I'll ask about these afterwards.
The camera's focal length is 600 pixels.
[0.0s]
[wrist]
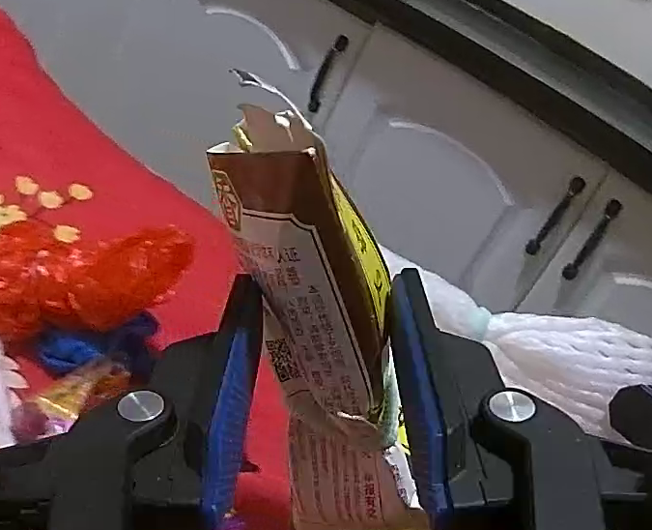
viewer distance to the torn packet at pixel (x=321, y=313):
11.1 cm
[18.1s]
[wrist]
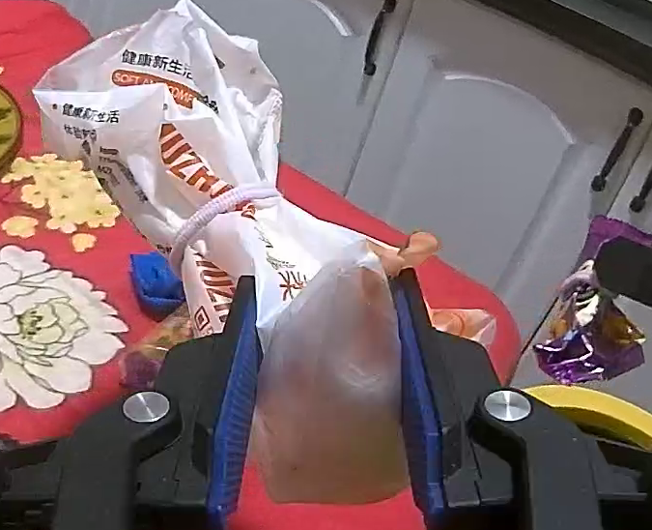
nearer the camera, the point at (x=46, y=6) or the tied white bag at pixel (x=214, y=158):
The tied white bag at pixel (x=214, y=158)
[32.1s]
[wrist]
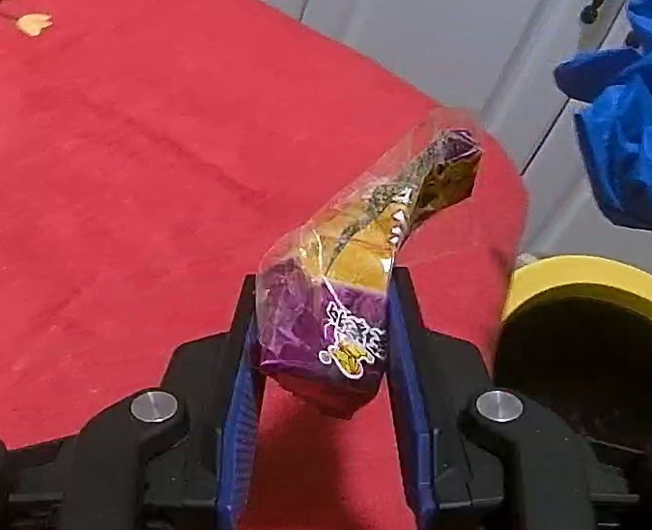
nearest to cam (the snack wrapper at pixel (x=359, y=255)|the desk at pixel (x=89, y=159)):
The snack wrapper
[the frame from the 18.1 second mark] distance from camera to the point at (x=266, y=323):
12.1 cm
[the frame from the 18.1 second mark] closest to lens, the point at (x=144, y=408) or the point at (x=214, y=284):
The point at (x=144, y=408)
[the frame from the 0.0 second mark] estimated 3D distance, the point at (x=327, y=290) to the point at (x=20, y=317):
22.9 cm
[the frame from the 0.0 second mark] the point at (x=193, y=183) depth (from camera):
107.9 cm
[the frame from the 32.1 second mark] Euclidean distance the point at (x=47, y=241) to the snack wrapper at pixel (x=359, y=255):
12.6 cm
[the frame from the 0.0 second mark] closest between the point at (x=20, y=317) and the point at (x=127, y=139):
The point at (x=20, y=317)
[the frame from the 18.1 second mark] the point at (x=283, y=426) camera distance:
11.8 cm
